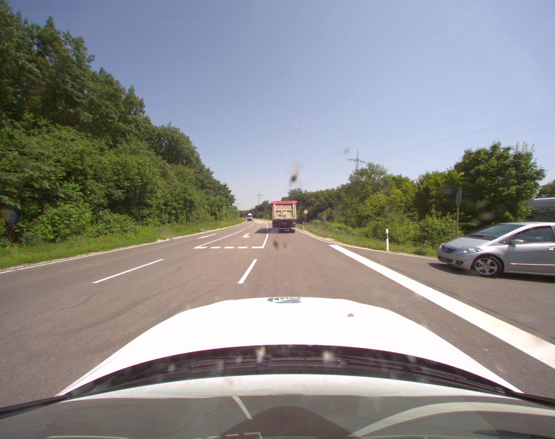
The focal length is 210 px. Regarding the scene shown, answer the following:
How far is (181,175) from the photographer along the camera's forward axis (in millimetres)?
31113

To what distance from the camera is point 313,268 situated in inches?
257

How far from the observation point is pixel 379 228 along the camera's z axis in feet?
55.3

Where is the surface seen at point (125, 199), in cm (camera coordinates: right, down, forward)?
(-1490, -172, 1979)

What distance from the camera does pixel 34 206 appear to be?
467 inches

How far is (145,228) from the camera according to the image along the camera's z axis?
64.0ft

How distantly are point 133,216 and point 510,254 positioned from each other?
82.5 ft

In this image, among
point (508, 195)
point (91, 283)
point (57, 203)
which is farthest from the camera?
point (508, 195)

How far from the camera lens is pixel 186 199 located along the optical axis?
1145 inches

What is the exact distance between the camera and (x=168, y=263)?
7.36 m

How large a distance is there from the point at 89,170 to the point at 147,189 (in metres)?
6.51

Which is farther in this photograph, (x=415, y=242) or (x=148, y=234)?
(x=148, y=234)

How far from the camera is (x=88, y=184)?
14.9 m

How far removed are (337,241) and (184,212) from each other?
23.9 m

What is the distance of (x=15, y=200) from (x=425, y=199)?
33.7m

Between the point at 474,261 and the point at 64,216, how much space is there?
20519 millimetres

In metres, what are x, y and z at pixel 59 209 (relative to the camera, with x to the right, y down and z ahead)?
(-13.77, -0.53, 12.88)

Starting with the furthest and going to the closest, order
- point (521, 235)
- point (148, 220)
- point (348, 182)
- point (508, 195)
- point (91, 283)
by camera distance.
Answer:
point (348, 182) > point (148, 220) > point (508, 195) > point (521, 235) > point (91, 283)

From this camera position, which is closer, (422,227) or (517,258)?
(517,258)

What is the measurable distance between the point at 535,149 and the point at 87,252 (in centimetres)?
2951

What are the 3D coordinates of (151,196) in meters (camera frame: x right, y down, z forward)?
(-13.68, -2.27, 21.78)

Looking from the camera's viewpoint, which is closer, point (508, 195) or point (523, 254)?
point (523, 254)

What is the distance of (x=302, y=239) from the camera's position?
1581 centimetres
